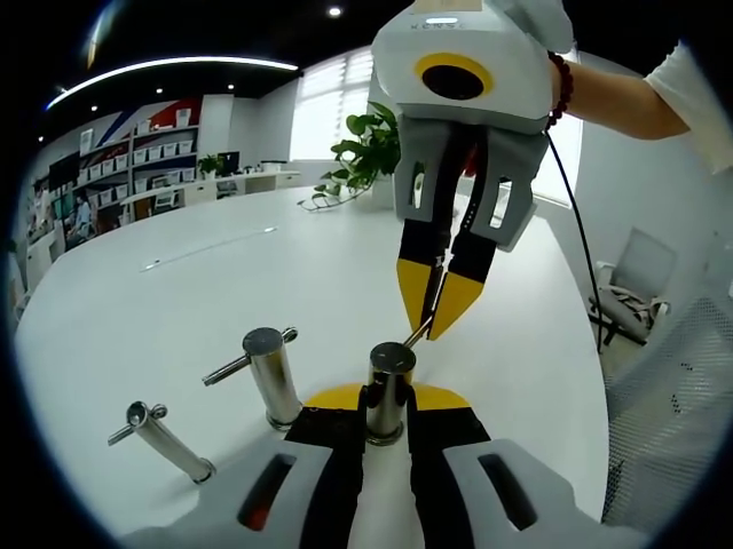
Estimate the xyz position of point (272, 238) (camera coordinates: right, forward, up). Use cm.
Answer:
(-20.0, 40.1, 7.3)

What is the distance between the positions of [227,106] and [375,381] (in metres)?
5.75

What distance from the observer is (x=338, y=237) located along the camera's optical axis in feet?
1.44

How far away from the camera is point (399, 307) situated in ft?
0.82

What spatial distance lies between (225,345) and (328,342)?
0.09 m

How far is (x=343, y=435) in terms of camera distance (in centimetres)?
6.6

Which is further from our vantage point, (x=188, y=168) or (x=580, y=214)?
(x=188, y=168)

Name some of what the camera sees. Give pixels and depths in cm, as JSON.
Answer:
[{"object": "metal pin", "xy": [391, 383], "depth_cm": 9.6}]

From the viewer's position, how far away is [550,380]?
16.1 centimetres

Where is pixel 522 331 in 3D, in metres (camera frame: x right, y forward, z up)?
(0.152, 0.227, -0.057)

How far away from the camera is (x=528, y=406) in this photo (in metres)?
0.14

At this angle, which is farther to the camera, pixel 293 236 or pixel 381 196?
pixel 381 196

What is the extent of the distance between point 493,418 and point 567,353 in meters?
0.14

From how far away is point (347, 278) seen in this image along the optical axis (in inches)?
11.61

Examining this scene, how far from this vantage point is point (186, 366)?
0.434 ft

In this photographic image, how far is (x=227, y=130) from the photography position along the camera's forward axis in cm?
350.6

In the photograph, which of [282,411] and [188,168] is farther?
[188,168]

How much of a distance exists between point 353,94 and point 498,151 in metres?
3.49
